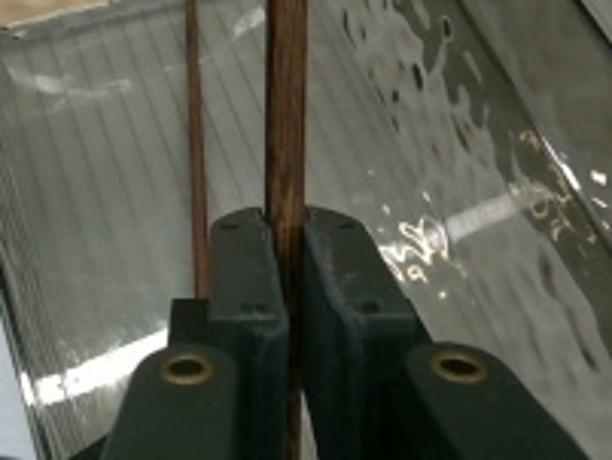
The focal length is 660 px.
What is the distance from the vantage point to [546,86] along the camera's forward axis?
237 millimetres

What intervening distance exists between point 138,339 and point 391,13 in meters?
0.149

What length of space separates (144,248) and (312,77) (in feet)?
0.332

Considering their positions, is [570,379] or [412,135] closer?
[570,379]

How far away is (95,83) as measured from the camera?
259mm

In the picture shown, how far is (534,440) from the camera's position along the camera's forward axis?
5.9cm

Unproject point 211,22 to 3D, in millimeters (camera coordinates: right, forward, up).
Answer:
(-41, 279, 89)

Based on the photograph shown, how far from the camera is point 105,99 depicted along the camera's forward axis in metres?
0.257

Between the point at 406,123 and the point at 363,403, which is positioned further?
the point at 406,123

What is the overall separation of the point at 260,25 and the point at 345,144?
6.6 cm

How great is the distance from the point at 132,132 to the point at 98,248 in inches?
1.95

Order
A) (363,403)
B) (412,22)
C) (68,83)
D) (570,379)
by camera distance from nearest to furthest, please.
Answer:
(363,403) < (570,379) < (412,22) < (68,83)

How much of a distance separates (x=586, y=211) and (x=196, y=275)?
0.125 m

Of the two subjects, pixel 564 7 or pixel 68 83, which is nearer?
pixel 564 7

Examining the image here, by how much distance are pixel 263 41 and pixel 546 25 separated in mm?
111

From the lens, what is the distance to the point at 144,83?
0.263 m

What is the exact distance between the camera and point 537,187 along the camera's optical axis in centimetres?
20.0

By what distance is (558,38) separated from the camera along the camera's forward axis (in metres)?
0.223

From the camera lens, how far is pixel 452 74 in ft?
0.728

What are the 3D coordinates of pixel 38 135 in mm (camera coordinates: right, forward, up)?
(-104, 246, 37)

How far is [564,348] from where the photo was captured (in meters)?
0.212

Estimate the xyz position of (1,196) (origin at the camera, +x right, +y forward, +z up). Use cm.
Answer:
(-9.3, 19.2, 1.0)

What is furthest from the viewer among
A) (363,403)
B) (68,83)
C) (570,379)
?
(68,83)
